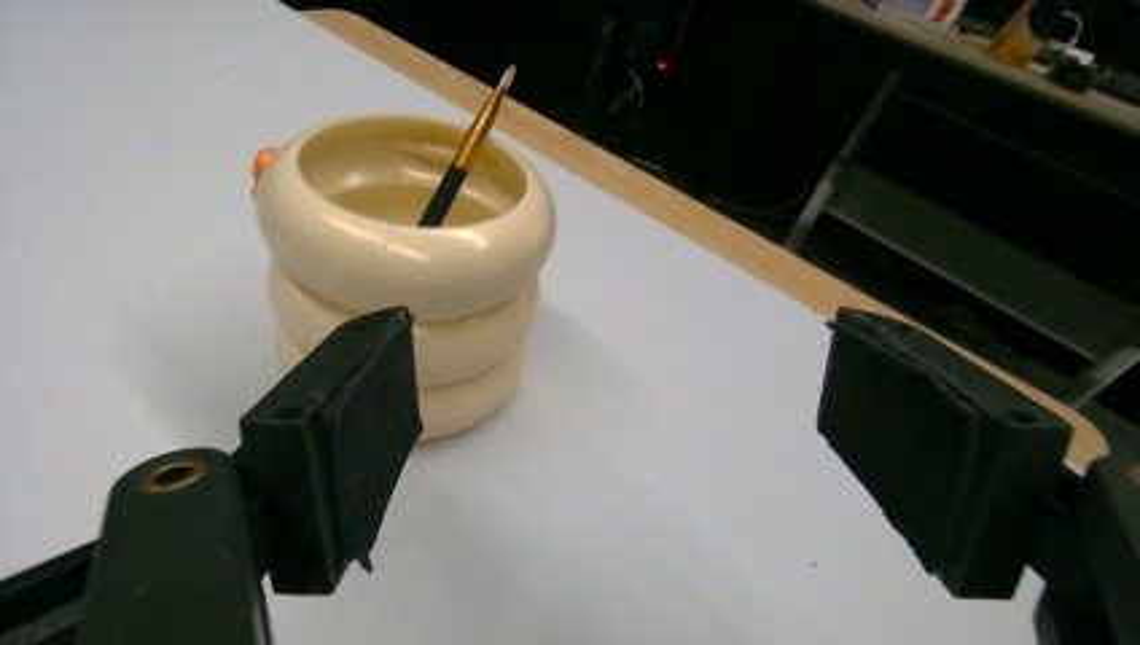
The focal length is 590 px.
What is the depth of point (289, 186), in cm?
18.2
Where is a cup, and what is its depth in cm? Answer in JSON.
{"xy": [345, 181], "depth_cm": 23.0}
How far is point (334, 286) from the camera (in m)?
0.18
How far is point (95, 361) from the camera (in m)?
0.23
